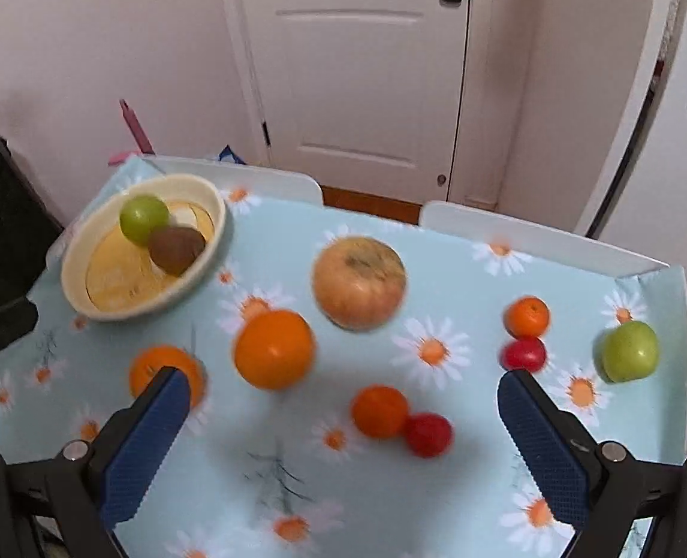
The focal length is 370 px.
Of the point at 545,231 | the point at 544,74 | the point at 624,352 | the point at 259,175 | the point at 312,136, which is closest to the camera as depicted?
the point at 624,352

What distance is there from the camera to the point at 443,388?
0.261m

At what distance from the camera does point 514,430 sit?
95 mm

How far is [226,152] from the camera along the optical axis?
1.296m

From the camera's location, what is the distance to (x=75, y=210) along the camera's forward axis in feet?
2.441

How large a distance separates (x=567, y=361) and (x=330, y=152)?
1.284 m

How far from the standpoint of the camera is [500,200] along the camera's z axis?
1.185 m

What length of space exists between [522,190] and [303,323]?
29.83 inches

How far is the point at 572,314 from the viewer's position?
285mm

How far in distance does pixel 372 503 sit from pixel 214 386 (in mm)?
148

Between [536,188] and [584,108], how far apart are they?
11.21 inches

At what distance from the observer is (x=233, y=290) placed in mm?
327

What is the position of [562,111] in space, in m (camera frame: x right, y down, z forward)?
(0.356, -0.267, 0.474)

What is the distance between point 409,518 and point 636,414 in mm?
207

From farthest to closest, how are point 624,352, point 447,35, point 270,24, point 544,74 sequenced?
point 270,24, point 447,35, point 544,74, point 624,352

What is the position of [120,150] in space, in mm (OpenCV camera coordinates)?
(-613, -348, 831)

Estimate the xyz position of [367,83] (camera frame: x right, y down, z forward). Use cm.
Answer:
(8.0, -64.8, 109.7)

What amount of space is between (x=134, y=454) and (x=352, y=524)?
18.9 cm

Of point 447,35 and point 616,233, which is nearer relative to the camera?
point 616,233

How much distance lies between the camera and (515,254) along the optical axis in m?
0.326

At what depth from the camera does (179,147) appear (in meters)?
1.054

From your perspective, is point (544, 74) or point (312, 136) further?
point (312, 136)
